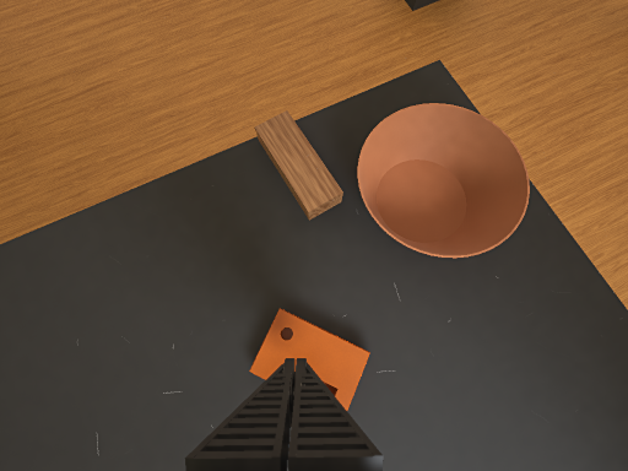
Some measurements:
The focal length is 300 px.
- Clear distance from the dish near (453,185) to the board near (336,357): 7.1 centimetres
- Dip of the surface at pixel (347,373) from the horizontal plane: 0°
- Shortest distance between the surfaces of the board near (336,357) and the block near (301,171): 6.8 centimetres
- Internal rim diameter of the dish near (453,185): 10.3 centimetres
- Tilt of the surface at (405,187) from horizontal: 0°
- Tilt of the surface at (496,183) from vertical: 25°
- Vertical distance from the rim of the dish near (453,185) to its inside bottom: 4.0 centimetres
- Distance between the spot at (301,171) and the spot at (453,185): 11.6 centimetres
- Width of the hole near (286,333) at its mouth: 0.8 centimetres
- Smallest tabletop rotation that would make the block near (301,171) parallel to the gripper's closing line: 59°
